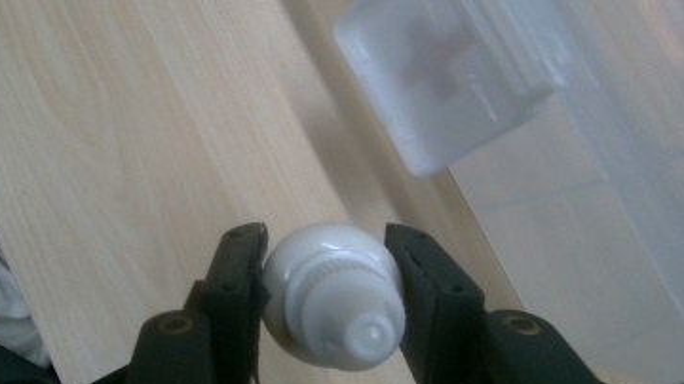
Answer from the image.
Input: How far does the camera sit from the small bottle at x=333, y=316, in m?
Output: Estimated at 0.073m.
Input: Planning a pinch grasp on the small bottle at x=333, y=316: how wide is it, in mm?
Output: That'd be about 25mm.
